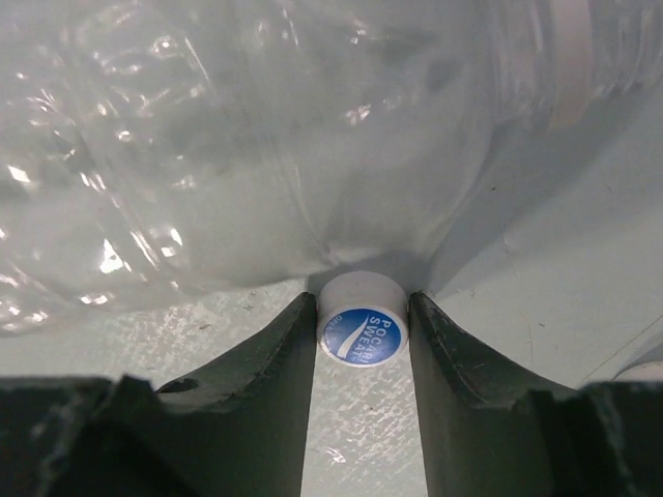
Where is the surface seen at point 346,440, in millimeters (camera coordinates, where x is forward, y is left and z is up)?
(195, -7, -84)

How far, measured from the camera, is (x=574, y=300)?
0.144m

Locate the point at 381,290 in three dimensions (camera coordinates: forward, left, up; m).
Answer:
(0.138, -0.016, -0.013)

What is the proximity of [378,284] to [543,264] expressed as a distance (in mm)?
53

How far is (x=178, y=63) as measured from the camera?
113 millimetres

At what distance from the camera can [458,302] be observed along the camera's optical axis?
0.148 meters

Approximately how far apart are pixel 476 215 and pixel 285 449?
0.082 m

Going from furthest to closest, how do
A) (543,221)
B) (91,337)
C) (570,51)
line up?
1. (91,337)
2. (543,221)
3. (570,51)

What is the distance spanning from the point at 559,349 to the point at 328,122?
11.6 centimetres

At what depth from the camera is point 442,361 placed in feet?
0.286

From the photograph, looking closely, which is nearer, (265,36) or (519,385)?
(519,385)

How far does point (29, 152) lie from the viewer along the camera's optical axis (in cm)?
13.0

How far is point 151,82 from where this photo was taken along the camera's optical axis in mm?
116

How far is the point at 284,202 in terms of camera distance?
13.2 centimetres

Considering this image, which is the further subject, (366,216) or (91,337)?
(91,337)

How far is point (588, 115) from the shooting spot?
0.365 feet

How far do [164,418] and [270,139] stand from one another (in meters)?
0.089
